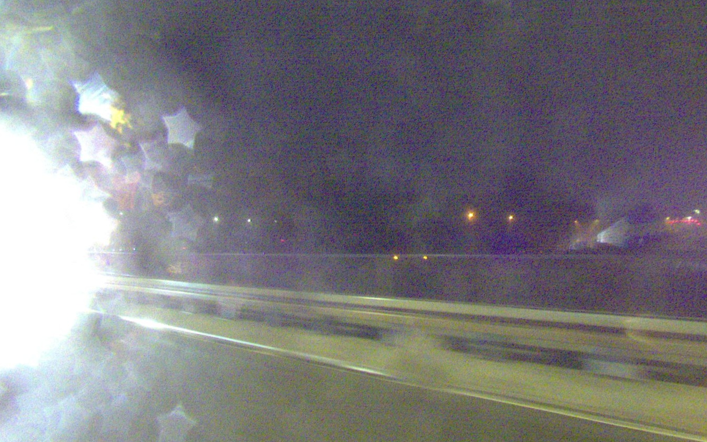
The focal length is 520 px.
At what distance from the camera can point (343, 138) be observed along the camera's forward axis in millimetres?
2258

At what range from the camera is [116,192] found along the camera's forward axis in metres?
77.4

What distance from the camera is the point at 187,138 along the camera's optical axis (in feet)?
8.87

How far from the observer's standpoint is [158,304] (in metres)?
12.4

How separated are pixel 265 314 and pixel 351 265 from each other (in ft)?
6.98

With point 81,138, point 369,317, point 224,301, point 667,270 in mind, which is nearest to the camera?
point 81,138

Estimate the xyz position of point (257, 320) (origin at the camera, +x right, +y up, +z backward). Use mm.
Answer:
(-1785, -1779, -9445)

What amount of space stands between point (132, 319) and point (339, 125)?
9.76 m

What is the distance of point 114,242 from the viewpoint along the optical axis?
62985 millimetres

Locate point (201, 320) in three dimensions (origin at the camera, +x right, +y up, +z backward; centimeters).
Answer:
(-294, -187, -983)

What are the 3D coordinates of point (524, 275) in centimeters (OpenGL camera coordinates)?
(281, -89, -871)

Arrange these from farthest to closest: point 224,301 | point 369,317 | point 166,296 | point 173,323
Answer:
point 166,296, point 173,323, point 224,301, point 369,317

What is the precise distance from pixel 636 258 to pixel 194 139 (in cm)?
694

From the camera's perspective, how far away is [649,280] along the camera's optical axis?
7435mm

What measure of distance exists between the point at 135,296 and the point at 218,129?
10839 millimetres

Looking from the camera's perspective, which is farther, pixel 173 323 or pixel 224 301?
pixel 173 323

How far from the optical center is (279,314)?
857 centimetres

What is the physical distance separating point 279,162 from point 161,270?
53.6ft

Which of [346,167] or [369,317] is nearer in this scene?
[346,167]

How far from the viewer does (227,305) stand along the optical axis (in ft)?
30.6

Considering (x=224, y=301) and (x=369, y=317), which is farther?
(x=224, y=301)

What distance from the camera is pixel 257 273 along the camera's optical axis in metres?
13.5

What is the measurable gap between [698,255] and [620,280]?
1031 mm
